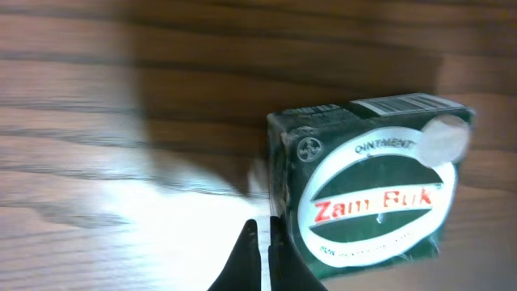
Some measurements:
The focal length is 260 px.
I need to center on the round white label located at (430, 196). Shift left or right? right
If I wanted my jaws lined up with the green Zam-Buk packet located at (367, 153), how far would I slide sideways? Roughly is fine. right: 3 centimetres
